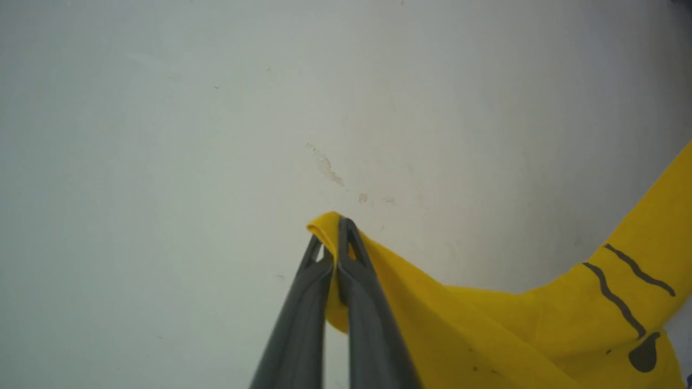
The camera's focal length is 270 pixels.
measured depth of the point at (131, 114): 16.0 inches.
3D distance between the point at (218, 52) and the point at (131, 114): 6.5 inches.
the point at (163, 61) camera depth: 16.3 inches.
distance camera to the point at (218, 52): 16.8 inches.
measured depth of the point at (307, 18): 17.6 inches.
